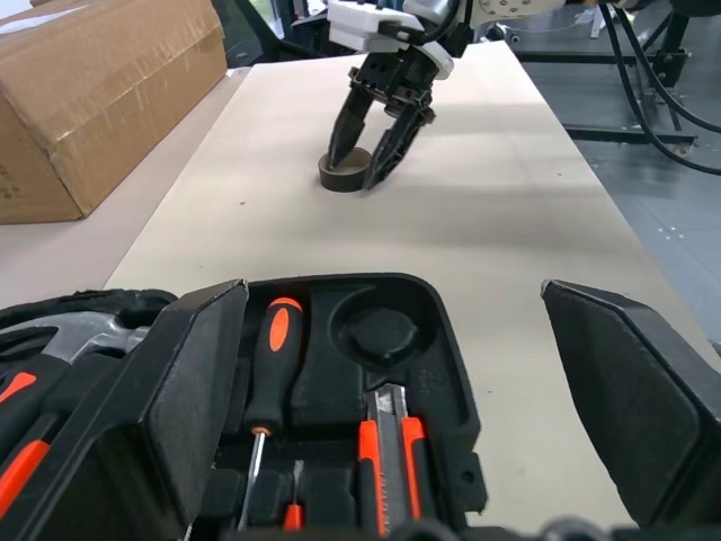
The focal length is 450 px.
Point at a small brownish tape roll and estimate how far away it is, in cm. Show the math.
Pixel: (344, 171)
Edges: (318, 173), (369, 167)
Apparent size = sqrt((369 - 318)^2 + (173 - 167)^2) = 51 px
Actual size ≈ 4.3 cm
Distance = focal length * actual size / apparent size = 450 * 4.3 / 51 = 37.9 cm
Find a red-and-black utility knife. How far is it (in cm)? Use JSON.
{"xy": [385, 445], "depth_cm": 18.2}
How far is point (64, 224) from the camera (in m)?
0.395
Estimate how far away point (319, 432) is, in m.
0.198
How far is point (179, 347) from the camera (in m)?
0.068
